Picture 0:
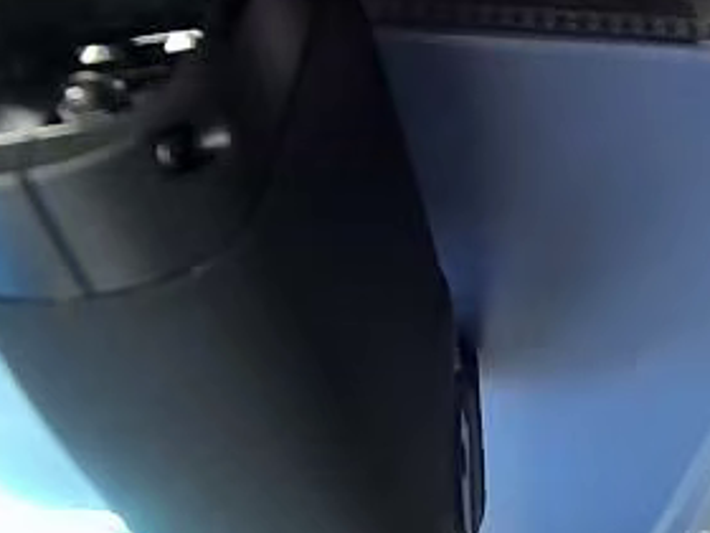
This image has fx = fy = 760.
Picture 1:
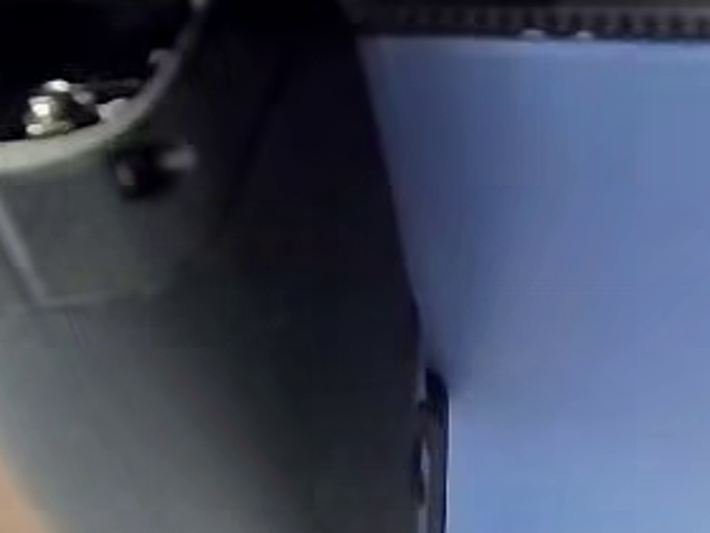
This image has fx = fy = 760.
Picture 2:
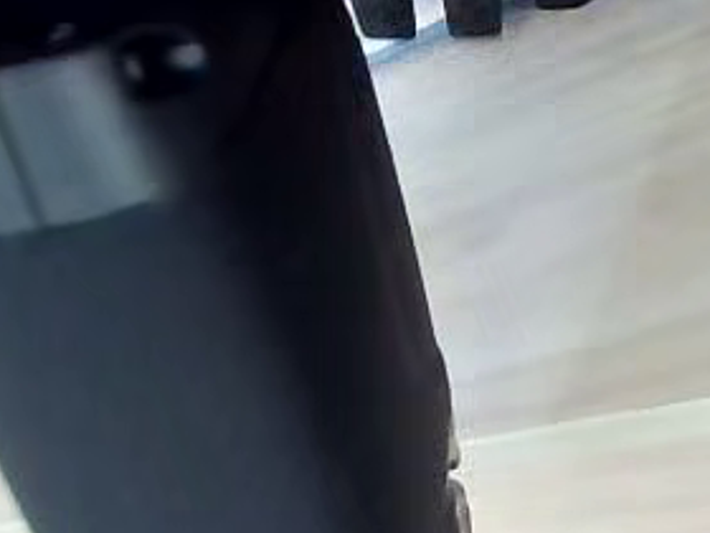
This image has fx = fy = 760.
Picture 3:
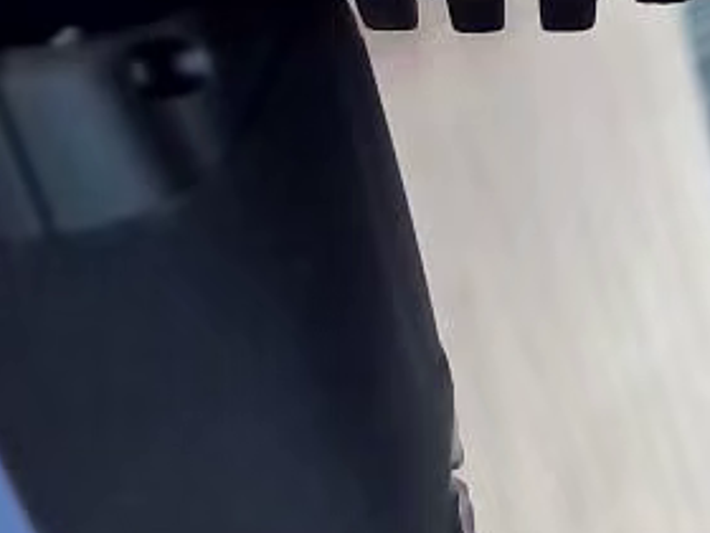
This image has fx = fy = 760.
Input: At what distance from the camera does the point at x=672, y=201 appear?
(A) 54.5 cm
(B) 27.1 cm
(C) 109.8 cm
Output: (A) 54.5 cm
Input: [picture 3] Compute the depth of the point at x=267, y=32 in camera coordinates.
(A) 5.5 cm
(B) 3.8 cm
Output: (A) 5.5 cm
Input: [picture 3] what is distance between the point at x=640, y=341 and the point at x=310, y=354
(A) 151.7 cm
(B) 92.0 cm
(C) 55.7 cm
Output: (C) 55.7 cm
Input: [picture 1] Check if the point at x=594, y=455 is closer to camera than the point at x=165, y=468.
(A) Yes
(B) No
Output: (B) No
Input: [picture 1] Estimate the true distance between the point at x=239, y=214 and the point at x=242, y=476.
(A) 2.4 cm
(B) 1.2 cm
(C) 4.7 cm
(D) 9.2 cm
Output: (A) 2.4 cm
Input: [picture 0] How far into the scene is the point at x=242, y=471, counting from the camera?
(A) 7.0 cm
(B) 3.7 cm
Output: (A) 7.0 cm
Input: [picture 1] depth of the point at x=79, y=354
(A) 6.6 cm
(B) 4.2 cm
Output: (A) 6.6 cm
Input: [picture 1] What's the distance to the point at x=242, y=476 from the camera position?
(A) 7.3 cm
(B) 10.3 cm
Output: (A) 7.3 cm
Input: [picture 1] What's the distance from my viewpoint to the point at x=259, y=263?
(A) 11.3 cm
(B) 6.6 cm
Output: (B) 6.6 cm
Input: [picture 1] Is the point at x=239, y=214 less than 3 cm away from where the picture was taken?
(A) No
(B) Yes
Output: (A) No
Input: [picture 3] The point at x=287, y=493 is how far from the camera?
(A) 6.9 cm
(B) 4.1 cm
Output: (A) 6.9 cm
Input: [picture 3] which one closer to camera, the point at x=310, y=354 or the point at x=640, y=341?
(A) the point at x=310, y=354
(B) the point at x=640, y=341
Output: (A) the point at x=310, y=354
